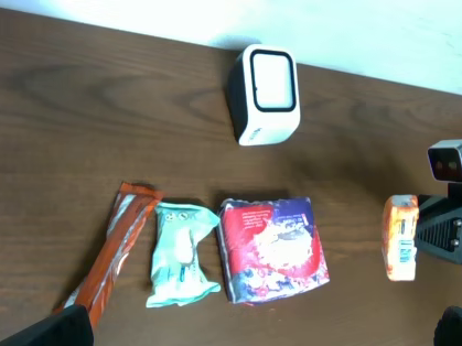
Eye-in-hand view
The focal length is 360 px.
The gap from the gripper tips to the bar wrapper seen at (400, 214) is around 271 millimetres.
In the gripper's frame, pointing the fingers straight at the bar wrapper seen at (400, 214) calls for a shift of 129 millimetres right and 87 millimetres down.
